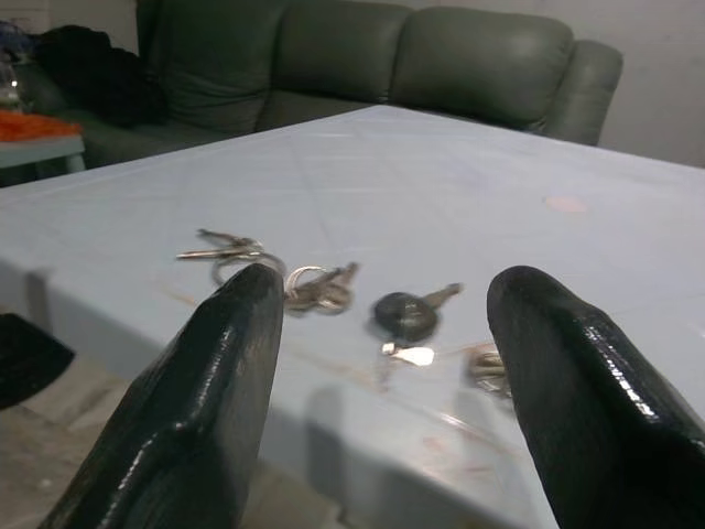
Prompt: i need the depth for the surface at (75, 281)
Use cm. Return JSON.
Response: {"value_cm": 24.1}

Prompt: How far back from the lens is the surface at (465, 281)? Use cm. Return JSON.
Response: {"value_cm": 29.0}

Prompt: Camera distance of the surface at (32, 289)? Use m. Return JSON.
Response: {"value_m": 0.242}

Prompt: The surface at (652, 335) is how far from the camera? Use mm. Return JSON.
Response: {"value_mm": 264}

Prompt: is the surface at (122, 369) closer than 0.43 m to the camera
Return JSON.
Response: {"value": true}

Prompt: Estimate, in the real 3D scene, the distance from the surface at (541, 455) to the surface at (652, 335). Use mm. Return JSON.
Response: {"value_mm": 234}

